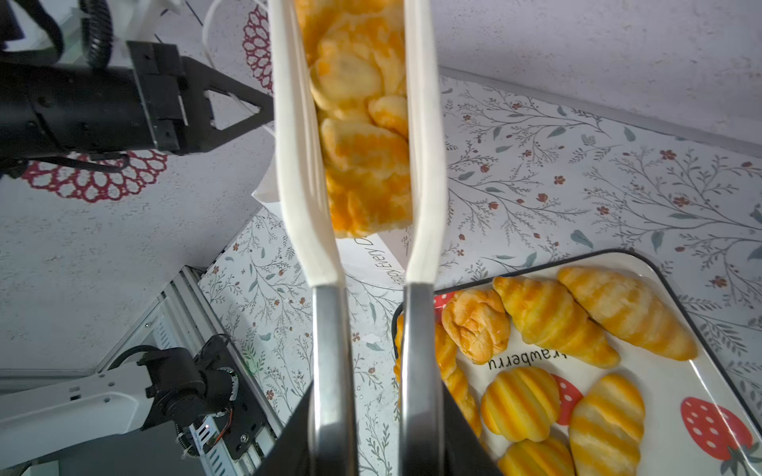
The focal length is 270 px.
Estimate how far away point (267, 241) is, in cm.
58.8
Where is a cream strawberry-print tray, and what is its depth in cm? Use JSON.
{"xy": [684, 412], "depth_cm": 28.9}
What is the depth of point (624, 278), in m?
0.32
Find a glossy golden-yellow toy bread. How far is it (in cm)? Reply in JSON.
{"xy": [551, 321], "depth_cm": 31.7}
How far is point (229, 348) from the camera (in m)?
0.51
